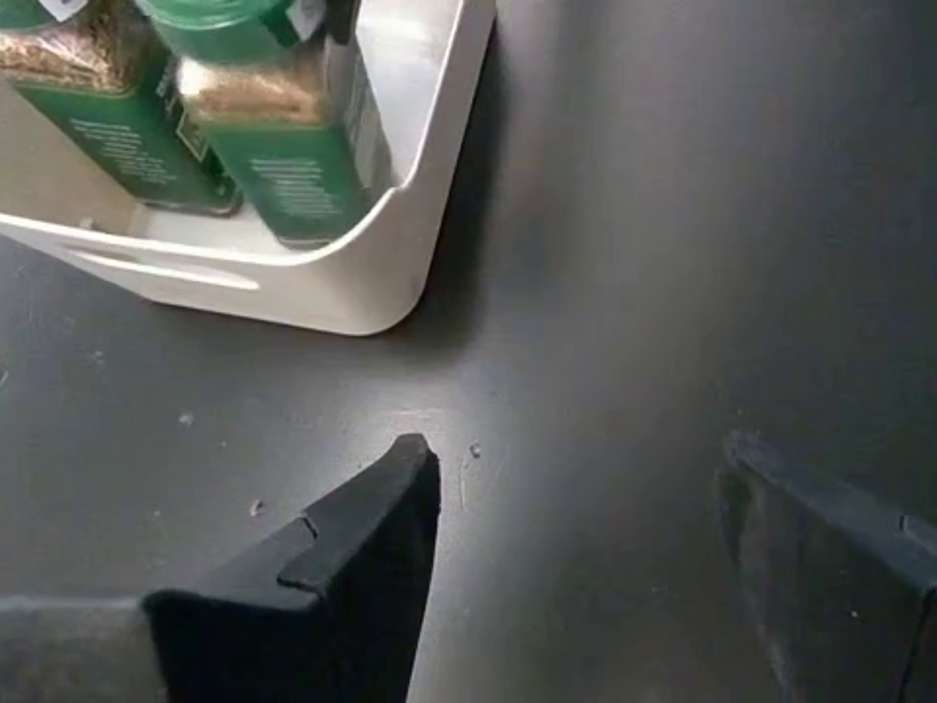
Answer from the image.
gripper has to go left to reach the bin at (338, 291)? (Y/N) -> Y
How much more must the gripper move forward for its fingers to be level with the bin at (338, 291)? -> 85 mm or so.
